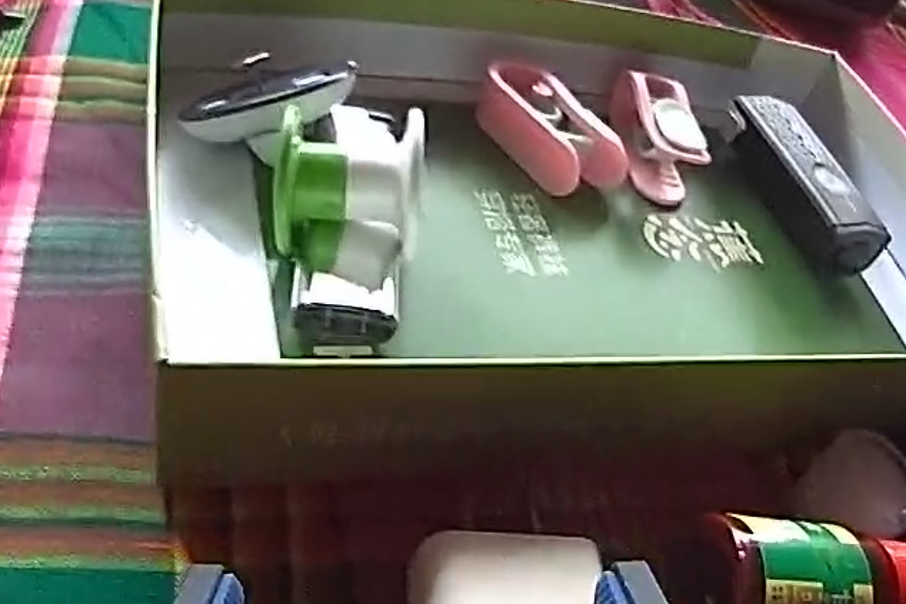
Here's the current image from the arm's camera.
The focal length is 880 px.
Q: Disregarding distance from the camera, which is smaller: the pink clip at 529,112 or the box at 665,331?
1) the box 2) the pink clip
A: 2)
Q: Measured from the camera's view, what's the offset of the box at 665,331 from the pink clip at 529,112 in left/right, up/down and forward/back?
1) left 3.2 cm, down 6.2 cm, back 1.9 cm 2) right 3.2 cm, up 6.2 cm, back 1.9 cm 3) right 3.2 cm, down 6.2 cm, back 1.9 cm 4) left 3.2 cm, up 6.2 cm, back 1.9 cm
A: 3)
